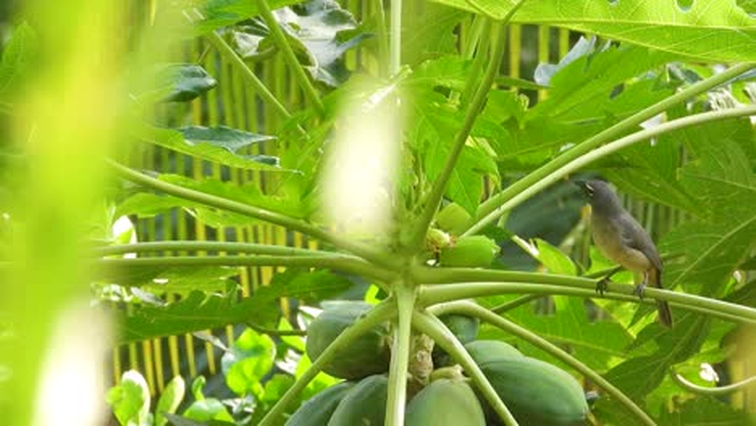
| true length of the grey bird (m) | 0.23 |
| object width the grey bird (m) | 0.06 |
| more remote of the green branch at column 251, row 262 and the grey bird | grey bird |
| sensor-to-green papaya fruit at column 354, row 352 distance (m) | 1.99 |
